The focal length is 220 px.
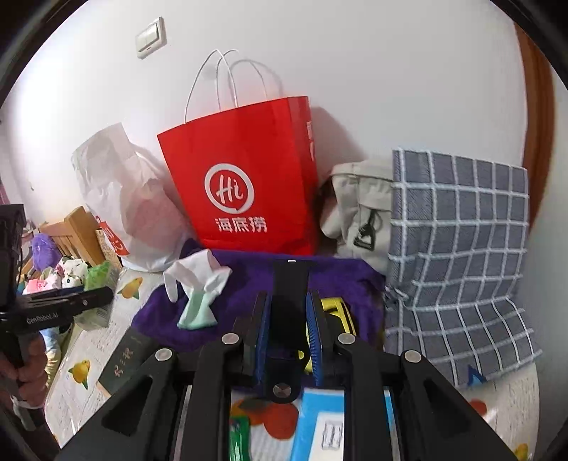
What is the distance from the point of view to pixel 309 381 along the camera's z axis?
200 mm

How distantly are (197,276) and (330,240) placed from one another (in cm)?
24.2

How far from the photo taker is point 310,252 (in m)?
0.362

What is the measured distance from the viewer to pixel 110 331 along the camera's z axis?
0.305 metres

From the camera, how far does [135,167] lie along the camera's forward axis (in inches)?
12.22

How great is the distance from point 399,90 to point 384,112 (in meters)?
0.051

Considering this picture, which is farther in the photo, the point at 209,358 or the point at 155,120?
the point at 155,120

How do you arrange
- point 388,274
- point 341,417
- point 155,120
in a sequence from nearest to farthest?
1. point 341,417
2. point 388,274
3. point 155,120

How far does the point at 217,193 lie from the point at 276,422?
331 millimetres

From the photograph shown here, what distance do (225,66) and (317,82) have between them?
17.2cm

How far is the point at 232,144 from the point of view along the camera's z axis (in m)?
0.272

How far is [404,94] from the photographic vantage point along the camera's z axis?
269 millimetres

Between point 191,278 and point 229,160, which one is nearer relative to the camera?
point 229,160

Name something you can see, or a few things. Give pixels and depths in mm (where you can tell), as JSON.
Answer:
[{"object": "purple blanket", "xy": [341, 277], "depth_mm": 319}, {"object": "grey checked cloth", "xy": [462, 248], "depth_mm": 219}, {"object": "light switch", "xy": [151, 37]}, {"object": "flat black strap", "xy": [289, 301], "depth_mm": 124}, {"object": "green pack", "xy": [101, 284]}]

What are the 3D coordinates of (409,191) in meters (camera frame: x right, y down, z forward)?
(0.134, -0.056, 0.213)

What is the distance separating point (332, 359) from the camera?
0.216 feet

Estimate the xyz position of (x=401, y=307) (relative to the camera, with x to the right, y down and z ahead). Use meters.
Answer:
(0.143, 0.084, 0.242)

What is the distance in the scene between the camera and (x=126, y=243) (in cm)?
34.1
